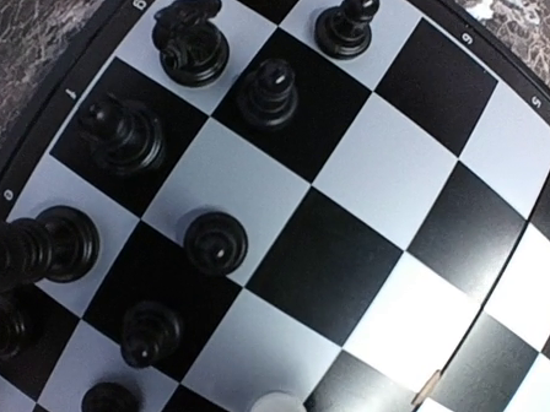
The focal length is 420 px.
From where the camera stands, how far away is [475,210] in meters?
0.11

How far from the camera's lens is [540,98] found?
11.8 centimetres

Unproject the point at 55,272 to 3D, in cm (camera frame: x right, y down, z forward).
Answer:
(-5.3, 1.6, 9.2)

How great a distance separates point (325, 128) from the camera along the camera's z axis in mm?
109

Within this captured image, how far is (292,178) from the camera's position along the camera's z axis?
10.8 centimetres

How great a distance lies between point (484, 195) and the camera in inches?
4.50

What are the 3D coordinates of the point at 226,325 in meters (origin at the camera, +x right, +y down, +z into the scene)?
(-0.013, 0.031, 0.105)

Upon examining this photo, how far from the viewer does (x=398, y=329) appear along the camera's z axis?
0.11 metres

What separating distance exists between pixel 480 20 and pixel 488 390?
0.427 feet

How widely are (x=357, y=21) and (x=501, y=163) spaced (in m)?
0.06

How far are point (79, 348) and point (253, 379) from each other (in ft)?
0.16

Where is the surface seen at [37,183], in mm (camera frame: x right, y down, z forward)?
(-63, -7, 100)

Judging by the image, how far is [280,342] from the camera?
107 millimetres

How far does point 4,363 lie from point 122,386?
0.122 feet

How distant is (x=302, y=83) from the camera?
109 mm

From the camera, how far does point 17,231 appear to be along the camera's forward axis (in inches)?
2.71

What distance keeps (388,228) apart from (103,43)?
9.2cm
